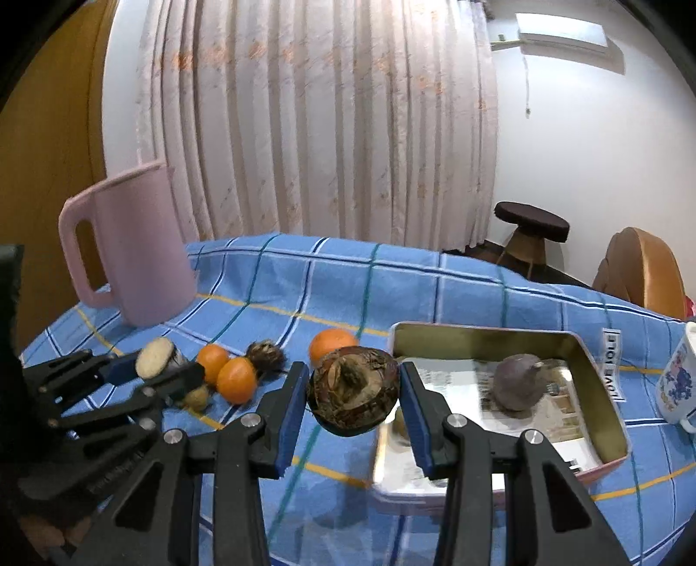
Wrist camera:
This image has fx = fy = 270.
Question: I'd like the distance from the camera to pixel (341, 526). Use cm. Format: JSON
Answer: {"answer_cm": 12.5}

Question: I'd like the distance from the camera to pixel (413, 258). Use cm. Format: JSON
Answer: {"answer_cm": 30.3}

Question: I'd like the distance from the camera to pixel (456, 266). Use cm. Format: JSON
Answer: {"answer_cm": 28.5}

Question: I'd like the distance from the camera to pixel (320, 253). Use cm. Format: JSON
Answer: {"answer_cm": 33.3}

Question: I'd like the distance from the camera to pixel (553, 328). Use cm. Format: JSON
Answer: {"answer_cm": 23.0}

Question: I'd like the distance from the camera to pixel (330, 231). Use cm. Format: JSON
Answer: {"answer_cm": 122.3}

